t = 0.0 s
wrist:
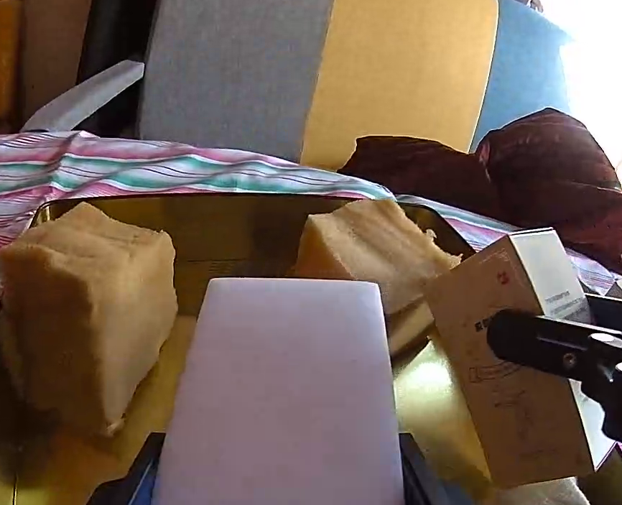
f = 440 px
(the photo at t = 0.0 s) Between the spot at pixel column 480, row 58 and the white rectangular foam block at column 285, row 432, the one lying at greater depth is the spot at pixel column 480, row 58.
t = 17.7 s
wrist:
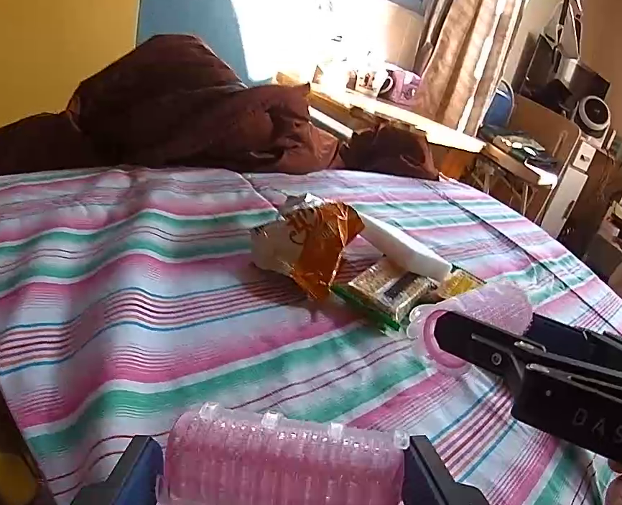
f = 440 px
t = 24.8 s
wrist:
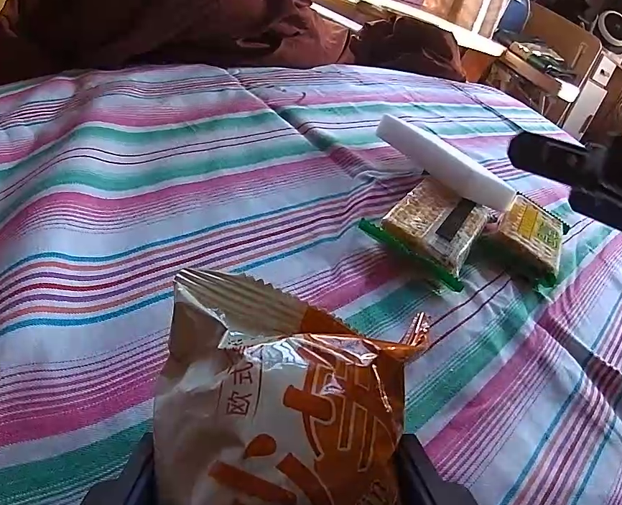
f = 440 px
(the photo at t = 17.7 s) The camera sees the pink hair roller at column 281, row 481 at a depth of 103 mm.
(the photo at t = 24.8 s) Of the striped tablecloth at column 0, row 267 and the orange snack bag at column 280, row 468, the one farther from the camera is the striped tablecloth.
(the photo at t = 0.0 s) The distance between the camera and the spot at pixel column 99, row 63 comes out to 915 mm.
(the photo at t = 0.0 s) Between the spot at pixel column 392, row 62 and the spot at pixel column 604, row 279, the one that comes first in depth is the spot at pixel column 604, row 279.
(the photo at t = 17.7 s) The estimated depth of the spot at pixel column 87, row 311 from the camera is 248 mm.
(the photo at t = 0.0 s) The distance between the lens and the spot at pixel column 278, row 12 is 858 mm.
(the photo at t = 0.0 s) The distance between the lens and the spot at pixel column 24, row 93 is 1107 mm.
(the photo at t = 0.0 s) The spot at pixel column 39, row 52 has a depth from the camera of 1063 mm.
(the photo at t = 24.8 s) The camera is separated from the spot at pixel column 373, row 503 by 84 mm.
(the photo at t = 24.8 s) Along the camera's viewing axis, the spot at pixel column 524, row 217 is 294 mm out.
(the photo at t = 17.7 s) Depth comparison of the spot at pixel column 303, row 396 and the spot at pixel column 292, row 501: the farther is the spot at pixel column 303, row 396.
